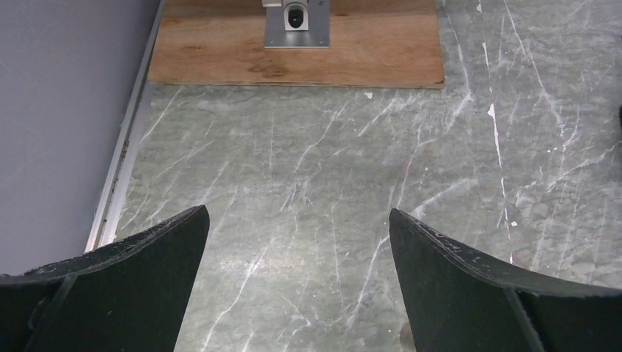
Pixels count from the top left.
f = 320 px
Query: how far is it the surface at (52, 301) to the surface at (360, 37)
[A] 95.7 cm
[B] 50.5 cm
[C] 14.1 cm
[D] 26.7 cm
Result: [B] 50.5 cm
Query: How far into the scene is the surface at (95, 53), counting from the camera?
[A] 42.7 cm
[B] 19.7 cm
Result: [A] 42.7 cm
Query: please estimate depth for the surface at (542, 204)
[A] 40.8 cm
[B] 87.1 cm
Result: [A] 40.8 cm
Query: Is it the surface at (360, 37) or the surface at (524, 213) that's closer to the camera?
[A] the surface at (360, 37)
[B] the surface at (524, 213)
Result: [B] the surface at (524, 213)
